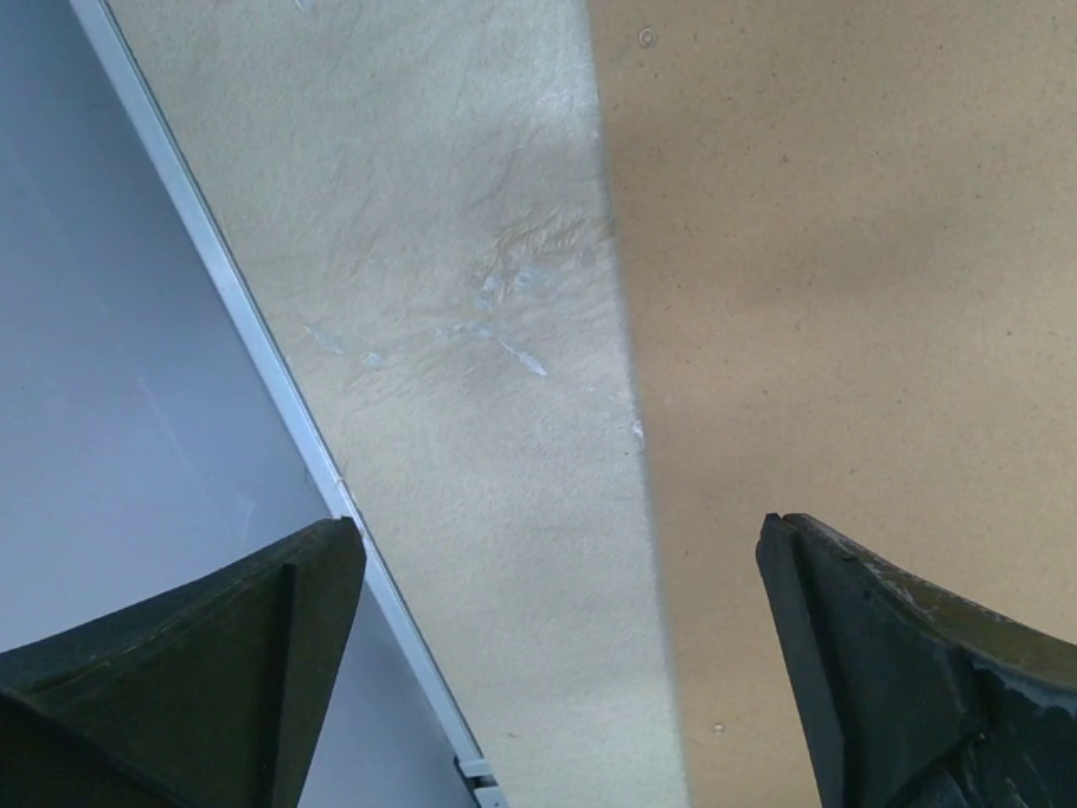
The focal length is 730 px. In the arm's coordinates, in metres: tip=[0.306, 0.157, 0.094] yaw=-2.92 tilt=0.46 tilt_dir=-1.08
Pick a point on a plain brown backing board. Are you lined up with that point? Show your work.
Plain brown backing board: at (961, 197)
Where the gripper would land: (611, 393)
Error right in the picture ≈ 0.092 m
Error up in the picture ≈ 0.060 m
Picture right, in the arm's axes = (cos(yaw), sin(yaw)) = (cos(-2.92), sin(-2.92)) = (-0.976, -0.220)
Picture up, in the arm's axes = (-sin(yaw), cos(yaw)) = (0.220, -0.976)
Move = error right · picture right + error up · picture up = 0.092 · (-0.976, -0.220) + 0.060 · (0.220, -0.976) = (-0.077, -0.079) m
New position = tip + move = (0.306, 0.157) + (-0.077, -0.079) = (0.229, 0.078) m
Length of the move = √((-0.077)² + (-0.079)²) = 0.110 m
Lined up (within 0.02 m)? 0.110 ≥ 0.02, so no
